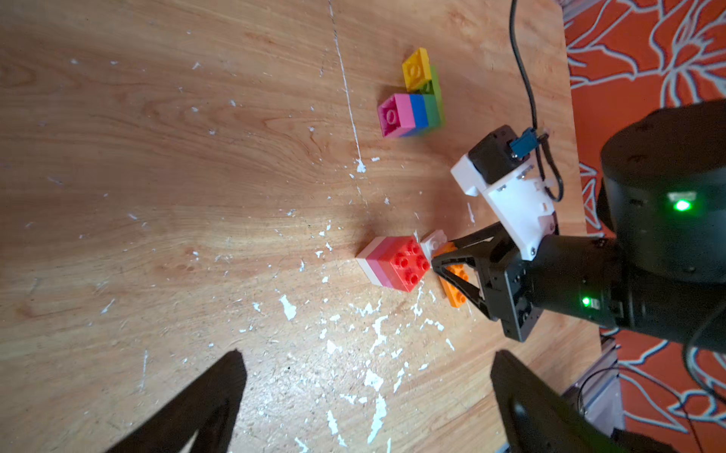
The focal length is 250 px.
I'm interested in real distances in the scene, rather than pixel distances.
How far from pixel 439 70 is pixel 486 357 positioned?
0.356 m

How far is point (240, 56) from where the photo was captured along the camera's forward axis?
0.674ft

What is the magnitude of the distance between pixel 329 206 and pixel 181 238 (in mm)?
114

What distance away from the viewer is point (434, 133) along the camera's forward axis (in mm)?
317

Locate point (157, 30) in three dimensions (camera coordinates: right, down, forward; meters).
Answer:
(-0.147, -0.124, 0.178)

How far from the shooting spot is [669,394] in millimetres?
504

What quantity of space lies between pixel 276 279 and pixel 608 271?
0.776ft

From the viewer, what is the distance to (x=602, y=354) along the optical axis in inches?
20.71

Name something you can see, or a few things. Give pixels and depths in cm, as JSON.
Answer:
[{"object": "yellow brick", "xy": [415, 67], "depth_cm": 28.5}, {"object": "counter", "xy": [157, 157], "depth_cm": 17.3}]

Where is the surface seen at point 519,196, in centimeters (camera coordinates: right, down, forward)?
(12.0, -1.7, 19.9)

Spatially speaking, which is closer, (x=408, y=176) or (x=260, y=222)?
(x=260, y=222)

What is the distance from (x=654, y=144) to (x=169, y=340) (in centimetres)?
29.8

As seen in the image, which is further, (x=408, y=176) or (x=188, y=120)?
(x=408, y=176)

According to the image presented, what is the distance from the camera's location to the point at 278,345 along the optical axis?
20.3 centimetres

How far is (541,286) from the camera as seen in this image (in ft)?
0.655

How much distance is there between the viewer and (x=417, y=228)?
0.951 feet

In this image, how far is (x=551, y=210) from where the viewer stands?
0.200 m

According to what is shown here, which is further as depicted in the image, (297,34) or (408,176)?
(408,176)
